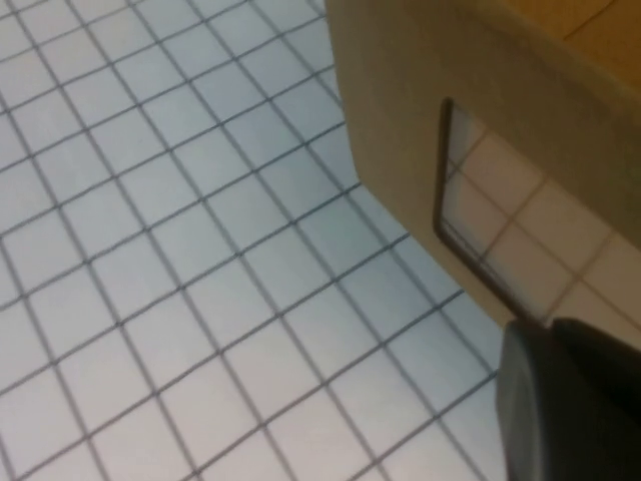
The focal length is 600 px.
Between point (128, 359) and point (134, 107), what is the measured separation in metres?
0.194

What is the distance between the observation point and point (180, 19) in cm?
49.1

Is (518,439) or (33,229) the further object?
(33,229)

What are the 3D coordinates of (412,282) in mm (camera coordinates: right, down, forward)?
(61, 21, 368)

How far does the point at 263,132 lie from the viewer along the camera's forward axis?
430mm

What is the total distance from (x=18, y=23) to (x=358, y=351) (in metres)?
0.385

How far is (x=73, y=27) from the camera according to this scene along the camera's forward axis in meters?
0.487

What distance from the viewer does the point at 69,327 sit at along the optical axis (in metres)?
0.359

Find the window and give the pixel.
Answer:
[502,241]

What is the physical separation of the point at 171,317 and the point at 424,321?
149mm

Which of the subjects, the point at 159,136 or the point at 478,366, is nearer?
the point at 478,366

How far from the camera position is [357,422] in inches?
12.89

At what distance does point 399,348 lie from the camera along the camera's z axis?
0.347 meters

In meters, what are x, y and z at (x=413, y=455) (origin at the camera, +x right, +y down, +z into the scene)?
(0.053, 0.109, 0.318)

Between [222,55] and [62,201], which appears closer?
[62,201]

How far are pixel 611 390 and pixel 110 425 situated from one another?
0.294 metres

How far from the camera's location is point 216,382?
13.40 inches

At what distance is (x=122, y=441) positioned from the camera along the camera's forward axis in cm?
32.6
